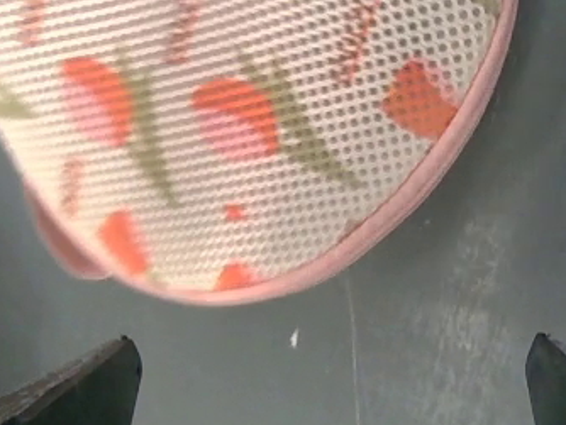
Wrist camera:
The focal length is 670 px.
Question: What distance separates pixel [348, 49] from the camera?
A: 0.369m
B: 0.180m
Answer: B

Question: Please identify which of pixel [399, 300] and pixel [190, 58] is nearest the camera.
A: pixel [190, 58]
B: pixel [399, 300]
Answer: A

Question: Which lies at a shorter distance from the camera: pixel [55, 378] or pixel [361, 178]?
A: pixel [55, 378]
B: pixel [361, 178]
Answer: A

